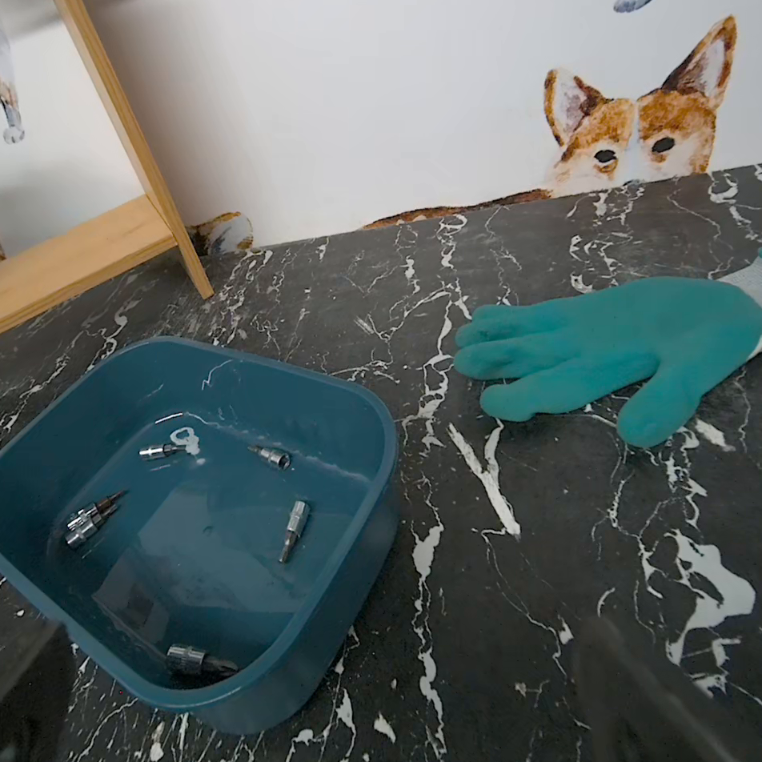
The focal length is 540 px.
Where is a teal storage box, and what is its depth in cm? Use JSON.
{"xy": [175, 576], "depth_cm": 31.3}
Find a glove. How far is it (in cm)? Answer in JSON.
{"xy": [677, 333], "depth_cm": 32.1}
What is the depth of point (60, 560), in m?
0.34
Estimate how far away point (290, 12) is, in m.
0.51
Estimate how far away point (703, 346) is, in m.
0.30
